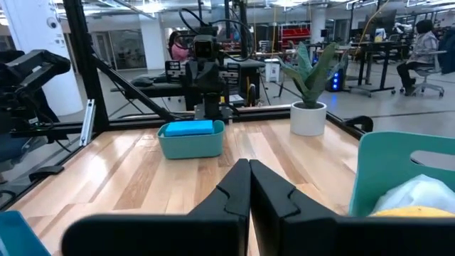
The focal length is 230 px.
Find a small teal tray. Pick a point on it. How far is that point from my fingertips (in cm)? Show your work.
Where the fingertips would meet: pixel (250, 168), depth ≈ 10.9 cm
Small teal tray: pixel (190, 142), depth ≈ 51.5 cm
Ahead = object depth − fingertip depth = 51.5 − 10.9 = 40.6 cm
Right of the fingertips ≈ -9.2 cm
Down from the fingertips ≈ 1.1 cm
Distance = √(ahead² + right² + down²) = √(40.6² + (-9.2)² + 1.1²) = 41.6 cm
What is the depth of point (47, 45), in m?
3.055
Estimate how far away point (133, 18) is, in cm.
455.3
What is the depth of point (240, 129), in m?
0.701
